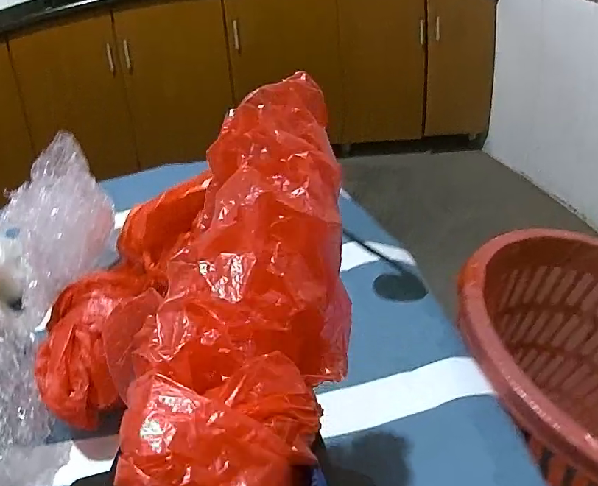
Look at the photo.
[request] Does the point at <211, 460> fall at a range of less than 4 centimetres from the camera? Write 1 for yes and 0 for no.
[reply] 0
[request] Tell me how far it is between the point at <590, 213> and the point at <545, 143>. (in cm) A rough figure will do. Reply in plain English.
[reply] Between the point at <590, 213> and the point at <545, 143>, the distance is 34 centimetres.
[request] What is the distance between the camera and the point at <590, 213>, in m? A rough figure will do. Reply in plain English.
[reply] Along the camera's viewing axis, the point at <590, 213> is 1.45 metres out.
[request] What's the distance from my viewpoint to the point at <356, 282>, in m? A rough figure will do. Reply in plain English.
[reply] Seen from the camera, the point at <356, 282> lies at a depth of 0.31 metres.
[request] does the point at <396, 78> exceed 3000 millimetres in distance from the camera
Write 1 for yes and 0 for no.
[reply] 0
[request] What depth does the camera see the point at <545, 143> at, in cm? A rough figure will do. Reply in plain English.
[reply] Along the camera's viewing axis, the point at <545, 143> is 162 centimetres out.
